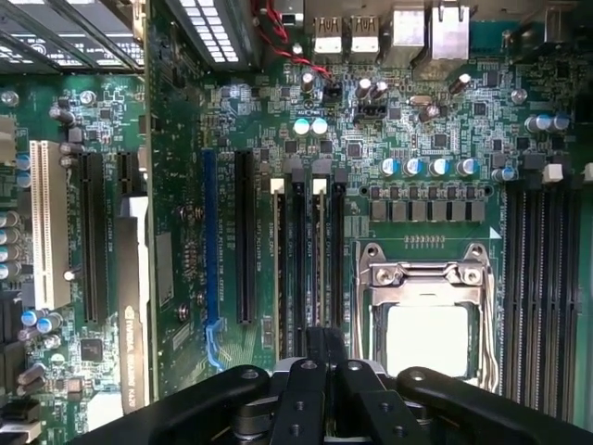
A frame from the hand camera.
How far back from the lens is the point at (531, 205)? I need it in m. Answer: 0.192 m or so.
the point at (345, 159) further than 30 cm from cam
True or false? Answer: False
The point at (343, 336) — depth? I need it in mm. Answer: Looks like 195 mm.
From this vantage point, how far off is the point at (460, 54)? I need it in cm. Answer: Close to 16.2 cm.
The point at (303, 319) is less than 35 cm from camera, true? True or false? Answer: True
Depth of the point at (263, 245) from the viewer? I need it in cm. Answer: Maybe 19.6 cm.
